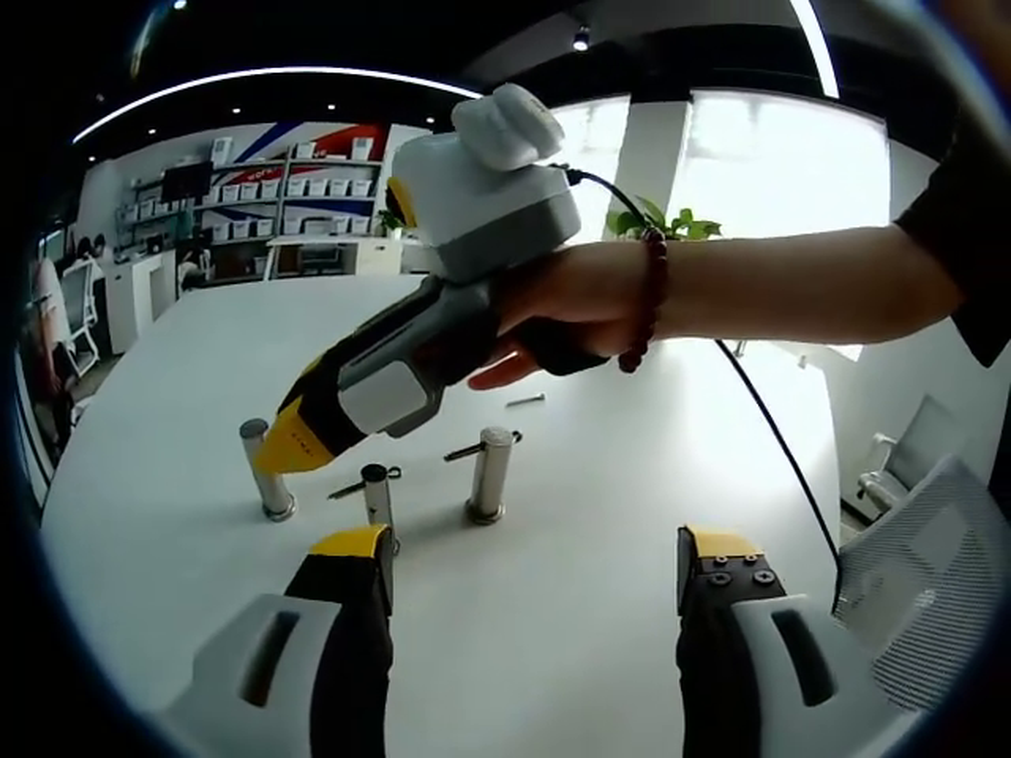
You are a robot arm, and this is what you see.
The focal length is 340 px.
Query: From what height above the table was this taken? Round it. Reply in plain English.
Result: The camera is at 17 centimeters.
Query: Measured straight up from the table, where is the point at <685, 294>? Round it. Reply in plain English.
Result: Its height is 17 centimeters.
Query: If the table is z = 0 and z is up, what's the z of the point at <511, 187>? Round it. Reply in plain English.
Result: Its height is 19 centimeters.
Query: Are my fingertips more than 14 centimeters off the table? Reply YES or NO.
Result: NO
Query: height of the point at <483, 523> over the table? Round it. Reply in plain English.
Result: Its height is 0 centimeters.
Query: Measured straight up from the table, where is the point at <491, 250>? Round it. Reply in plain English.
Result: It's 17 centimeters up.
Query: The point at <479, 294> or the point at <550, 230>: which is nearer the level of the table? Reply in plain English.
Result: The point at <479, 294> is lower.
